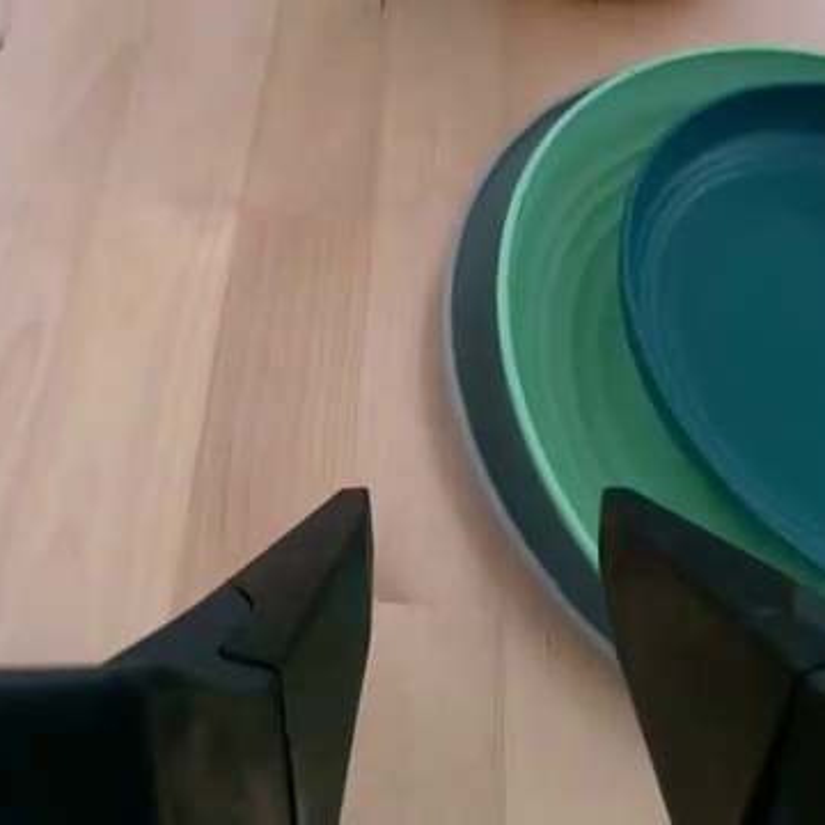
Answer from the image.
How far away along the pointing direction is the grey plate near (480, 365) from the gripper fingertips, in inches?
4.3 inches
